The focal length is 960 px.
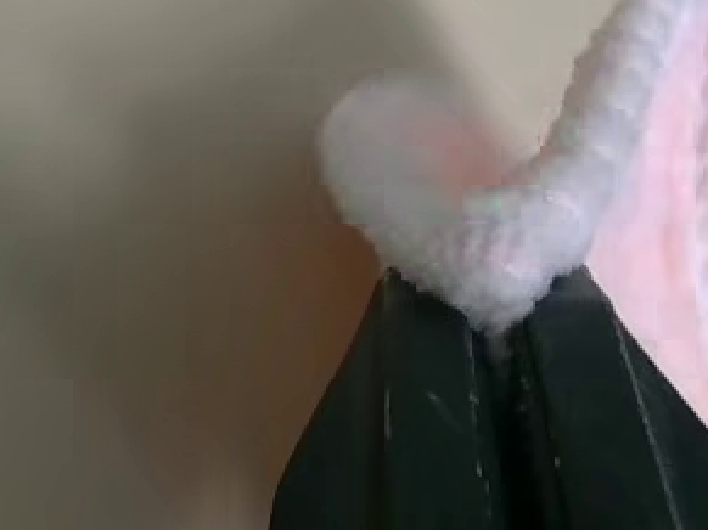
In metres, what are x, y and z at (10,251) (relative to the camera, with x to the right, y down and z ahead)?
(-0.036, -0.002, 0.102)

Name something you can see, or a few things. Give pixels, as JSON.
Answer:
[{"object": "towel", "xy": [641, 125]}]

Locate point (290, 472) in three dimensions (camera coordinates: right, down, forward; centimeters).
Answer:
(-0.4, 1.4, 6.7)

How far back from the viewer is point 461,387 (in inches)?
2.69

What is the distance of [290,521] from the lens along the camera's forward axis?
0.211ft

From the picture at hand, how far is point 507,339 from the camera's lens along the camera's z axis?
0.243ft

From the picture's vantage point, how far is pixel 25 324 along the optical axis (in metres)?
0.100

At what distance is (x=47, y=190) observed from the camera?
4.22 inches

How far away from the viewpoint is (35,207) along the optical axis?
10.5 centimetres

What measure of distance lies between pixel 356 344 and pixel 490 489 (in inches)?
0.63

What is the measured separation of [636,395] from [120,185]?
0.069m

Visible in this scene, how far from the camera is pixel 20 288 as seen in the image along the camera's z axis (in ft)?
0.332

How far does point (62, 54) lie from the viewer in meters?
0.115
